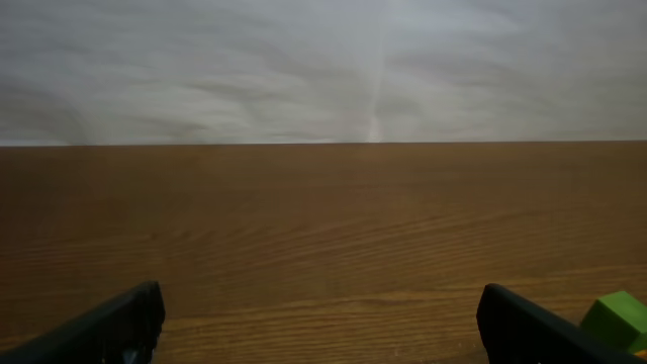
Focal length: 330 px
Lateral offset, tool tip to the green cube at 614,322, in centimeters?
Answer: Right: 19.3 centimeters
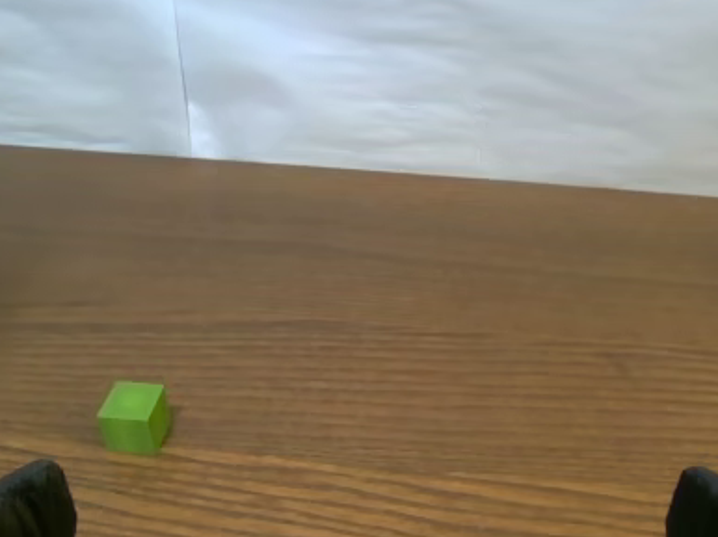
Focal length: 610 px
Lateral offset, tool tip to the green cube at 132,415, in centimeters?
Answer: Left: 12.4 centimeters
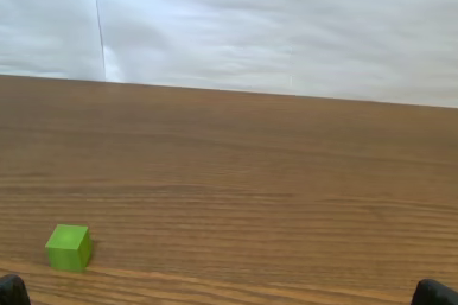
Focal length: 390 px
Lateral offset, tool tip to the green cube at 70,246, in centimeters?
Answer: Left: 12.2 centimeters
